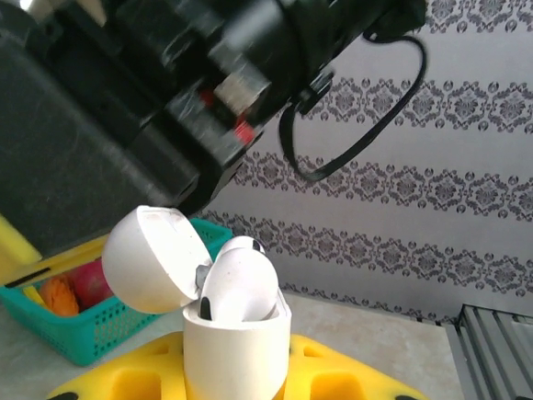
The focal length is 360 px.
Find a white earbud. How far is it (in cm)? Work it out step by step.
Position in the image: (240, 289)
Edge pixels: (203, 285), (277, 285)
Span in pixels = 277 - 203 = 74 px
Actual span: about 1.4 cm
Depth = focal length * actual span / span in pixels = 360 * 1.4 / 74 = 6.8 cm
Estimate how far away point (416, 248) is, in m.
0.63
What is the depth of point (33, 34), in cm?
9.9
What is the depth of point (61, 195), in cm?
9.1
